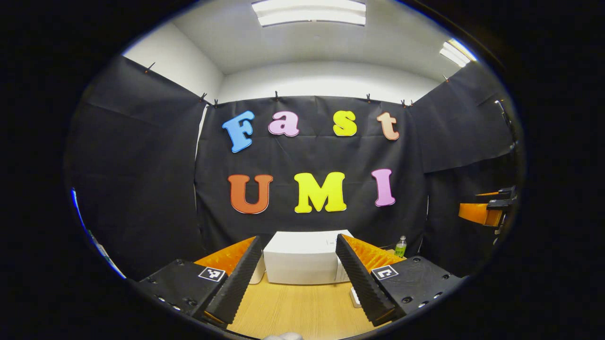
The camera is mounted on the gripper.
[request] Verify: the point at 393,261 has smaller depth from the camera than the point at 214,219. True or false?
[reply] True.
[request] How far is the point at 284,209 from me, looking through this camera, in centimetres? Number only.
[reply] 99.5
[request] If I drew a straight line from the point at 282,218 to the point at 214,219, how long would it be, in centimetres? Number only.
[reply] 51.4
